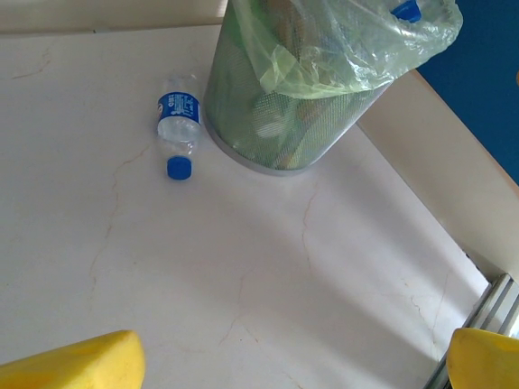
### How wide do my fingers need to spread to hold the bottle at 179,108?
roughly 59mm

### How far away from the viewer does the bottle at 179,108 sit?
roughly 462mm

### What width must the gripper clear to close on the blue cap at 179,166?
roughly 30mm

### What's the camera depth reading for the blue cap at 179,166?
roughly 451mm

